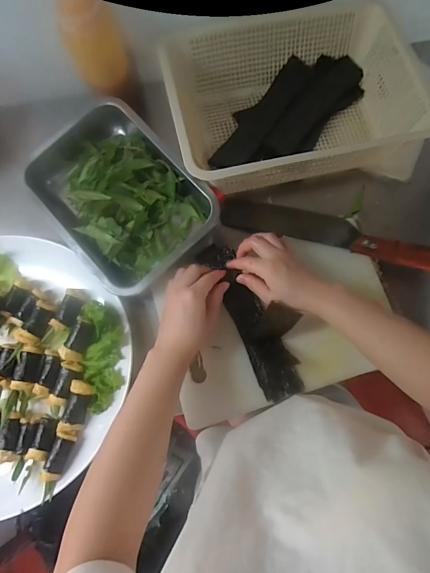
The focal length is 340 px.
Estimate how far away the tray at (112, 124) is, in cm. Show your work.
Edge pixels: (61, 132), (179, 263)
Actual span: about 25.9 cm
Span in pixels = sqrt((179 - 61)^2 + (263 - 132)^2) = 176 px
Distance from the camera = focal length * actual span / span in pixels = 340 * 25.9 / 176 = 50.0 cm
